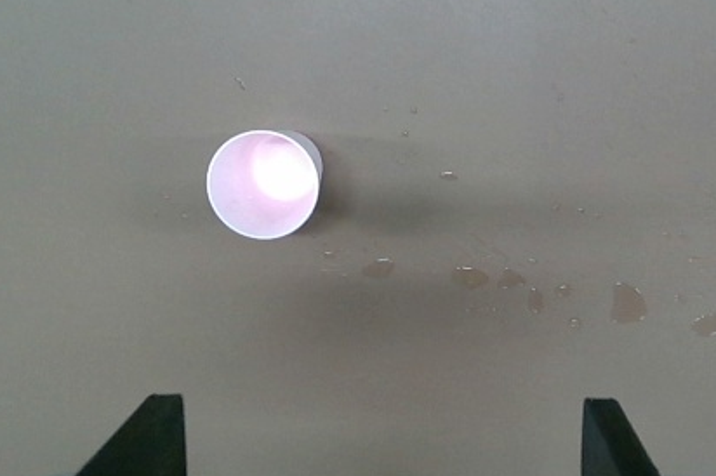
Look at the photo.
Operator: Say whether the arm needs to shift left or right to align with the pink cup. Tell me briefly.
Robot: Left for the pink cup.
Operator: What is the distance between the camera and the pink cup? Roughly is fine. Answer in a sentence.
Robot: The camera is 53 cm from the pink cup.
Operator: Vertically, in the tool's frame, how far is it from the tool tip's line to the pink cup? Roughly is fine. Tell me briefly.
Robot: Roughly 2 cm up.
